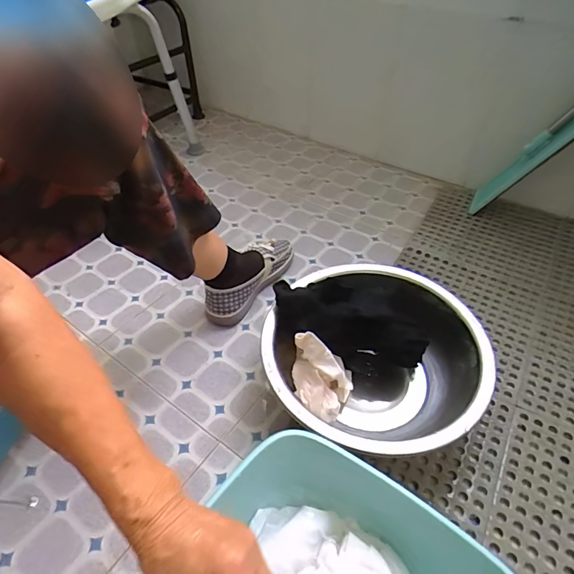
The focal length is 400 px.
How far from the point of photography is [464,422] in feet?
1.65

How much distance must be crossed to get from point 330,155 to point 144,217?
35.28 inches

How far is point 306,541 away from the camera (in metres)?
0.45

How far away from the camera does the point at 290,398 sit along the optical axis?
52.9cm

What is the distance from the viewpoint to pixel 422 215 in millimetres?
976

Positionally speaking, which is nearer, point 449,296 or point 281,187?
point 449,296

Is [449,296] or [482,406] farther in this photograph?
[449,296]

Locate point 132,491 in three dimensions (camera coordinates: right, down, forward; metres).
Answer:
(-0.116, 0.155, 0.301)

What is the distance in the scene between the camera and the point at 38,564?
1.604 feet

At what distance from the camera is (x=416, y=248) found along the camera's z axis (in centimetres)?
88.8

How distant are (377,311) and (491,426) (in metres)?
0.25

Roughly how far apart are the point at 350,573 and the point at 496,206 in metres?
0.87

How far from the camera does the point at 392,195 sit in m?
1.07

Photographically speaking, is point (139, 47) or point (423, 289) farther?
point (139, 47)

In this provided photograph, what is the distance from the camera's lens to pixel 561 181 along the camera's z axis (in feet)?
2.87

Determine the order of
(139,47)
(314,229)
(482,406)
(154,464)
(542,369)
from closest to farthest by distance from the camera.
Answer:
(154,464) → (482,406) → (542,369) → (314,229) → (139,47)

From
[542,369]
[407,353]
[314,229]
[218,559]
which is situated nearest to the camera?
[218,559]

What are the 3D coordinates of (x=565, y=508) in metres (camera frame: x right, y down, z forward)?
(0.361, 0.286, 0.516)

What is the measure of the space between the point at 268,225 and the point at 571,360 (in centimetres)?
67.9

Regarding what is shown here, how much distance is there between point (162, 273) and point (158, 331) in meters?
0.15

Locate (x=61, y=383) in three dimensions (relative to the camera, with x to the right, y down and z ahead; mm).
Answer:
(-171, 73, 303)

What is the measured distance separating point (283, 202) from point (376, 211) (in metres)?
0.24

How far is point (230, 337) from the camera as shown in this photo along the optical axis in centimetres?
73.1
